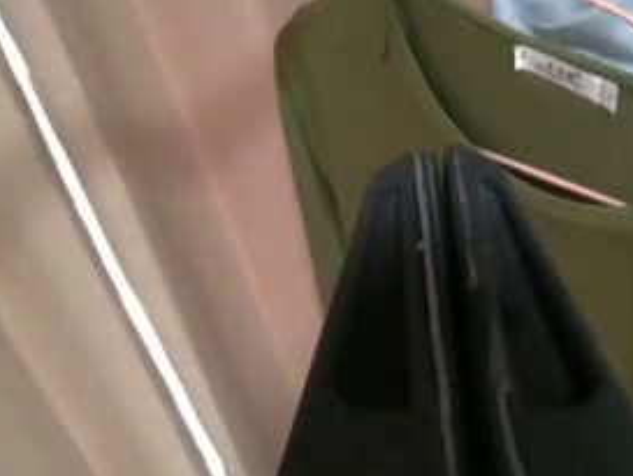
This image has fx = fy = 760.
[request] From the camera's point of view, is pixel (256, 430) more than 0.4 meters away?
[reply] Yes.
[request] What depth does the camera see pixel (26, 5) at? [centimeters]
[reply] About 57.9 centimeters.
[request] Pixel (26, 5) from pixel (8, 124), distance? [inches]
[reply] About 3.8 inches.
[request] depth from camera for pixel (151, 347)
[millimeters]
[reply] About 751 millimeters.
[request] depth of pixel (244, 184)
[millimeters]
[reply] About 741 millimeters.
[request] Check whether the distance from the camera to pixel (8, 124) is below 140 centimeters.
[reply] Yes.
